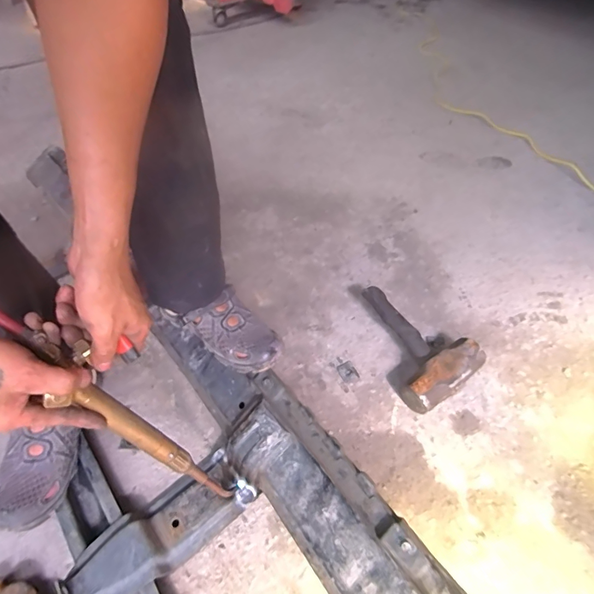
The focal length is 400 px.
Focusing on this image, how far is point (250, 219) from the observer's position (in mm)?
1020

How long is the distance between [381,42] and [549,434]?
1.813m

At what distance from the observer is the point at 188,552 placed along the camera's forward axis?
1.782 ft

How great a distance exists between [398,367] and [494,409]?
17.3 cm

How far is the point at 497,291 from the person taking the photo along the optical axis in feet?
2.725

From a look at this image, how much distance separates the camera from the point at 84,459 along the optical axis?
59.8 cm

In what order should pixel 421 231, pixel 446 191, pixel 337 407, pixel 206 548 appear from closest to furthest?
pixel 206 548, pixel 337 407, pixel 421 231, pixel 446 191

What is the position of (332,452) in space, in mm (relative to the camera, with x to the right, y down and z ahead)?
(48, 213, 542)

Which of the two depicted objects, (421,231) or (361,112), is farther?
(361,112)

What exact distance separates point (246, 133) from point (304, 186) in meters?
0.340

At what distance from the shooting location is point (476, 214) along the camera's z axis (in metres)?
0.996

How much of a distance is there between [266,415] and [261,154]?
88.5 cm

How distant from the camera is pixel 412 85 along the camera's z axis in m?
1.513

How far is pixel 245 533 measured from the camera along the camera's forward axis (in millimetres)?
566

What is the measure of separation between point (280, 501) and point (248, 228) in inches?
25.64

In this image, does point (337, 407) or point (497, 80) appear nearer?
point (337, 407)

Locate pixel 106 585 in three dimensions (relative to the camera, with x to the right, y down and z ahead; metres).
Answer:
(-0.233, 0.354, 0.485)

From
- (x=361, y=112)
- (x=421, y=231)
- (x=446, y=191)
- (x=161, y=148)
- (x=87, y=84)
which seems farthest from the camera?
(x=361, y=112)

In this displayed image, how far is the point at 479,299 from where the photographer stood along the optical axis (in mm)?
825

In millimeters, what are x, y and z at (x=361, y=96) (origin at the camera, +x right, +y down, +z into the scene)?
(239, -746, 1470)

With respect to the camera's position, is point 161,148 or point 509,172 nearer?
point 161,148

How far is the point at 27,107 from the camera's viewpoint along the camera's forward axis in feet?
5.108

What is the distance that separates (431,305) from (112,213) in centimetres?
65.5
